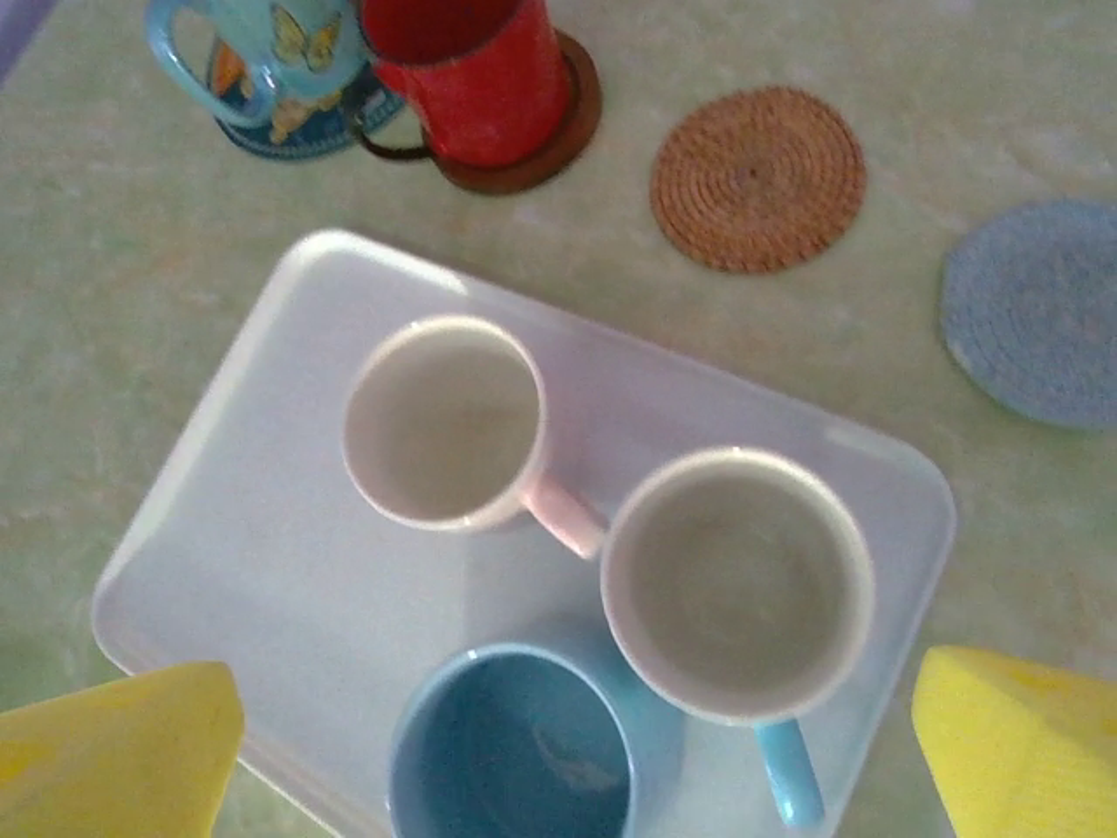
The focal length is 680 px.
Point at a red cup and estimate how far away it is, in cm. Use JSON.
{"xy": [475, 65], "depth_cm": 30.8}
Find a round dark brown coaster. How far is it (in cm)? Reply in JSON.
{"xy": [758, 178], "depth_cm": 35.0}
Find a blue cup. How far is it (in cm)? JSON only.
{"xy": [533, 737], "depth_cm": 30.5}
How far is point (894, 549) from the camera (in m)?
0.291
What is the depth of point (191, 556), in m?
0.377
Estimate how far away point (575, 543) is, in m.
0.240
